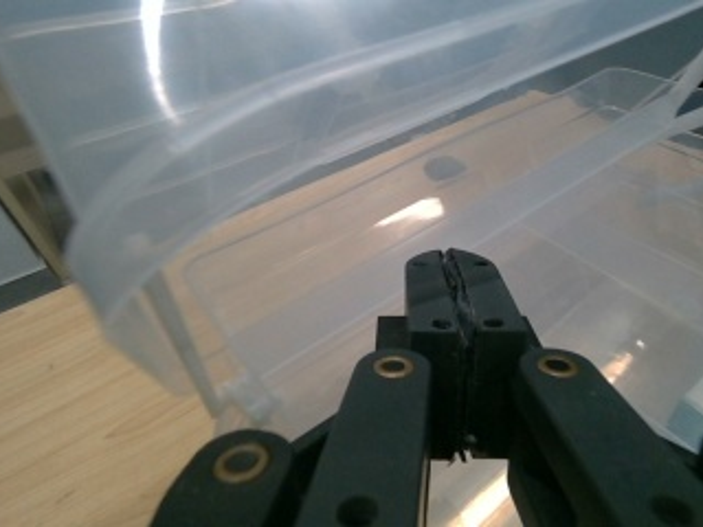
Q: distance from camera to the spot at (420, 317)?
A: 8.5 cm.
Q: What's the camera depth reading for the spot at (473, 345)?
A: 7.9 cm.
Q: what is distance between the spot at (108, 457) and the spot at (420, 317)
A: 31.1 cm.
Q: In three-dimensional space, how far apart are the spot at (528, 479) and the spot at (482, 354)?
A: 2.0 cm.
